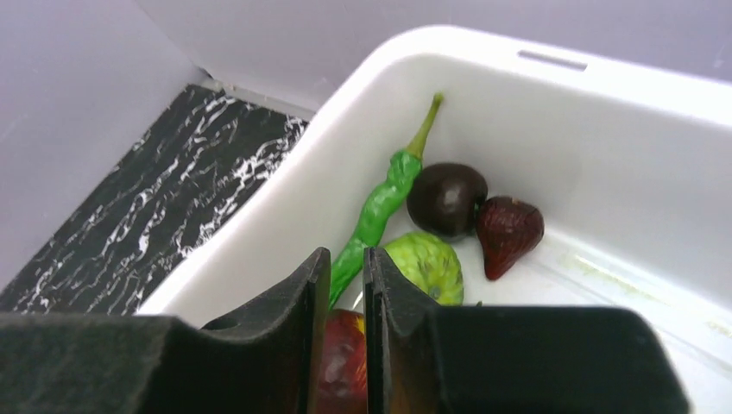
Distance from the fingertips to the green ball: 11.2 cm.
